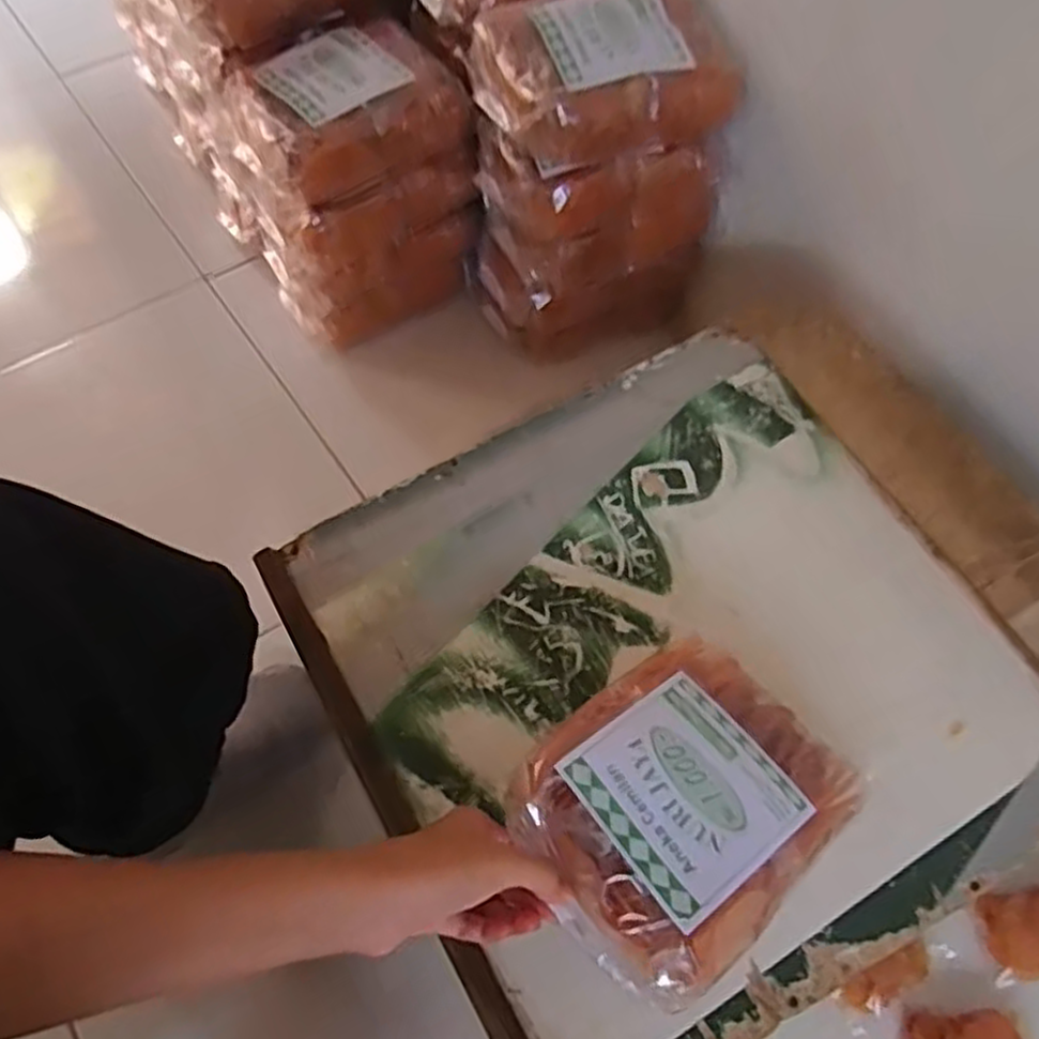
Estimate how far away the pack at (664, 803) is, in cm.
41.3
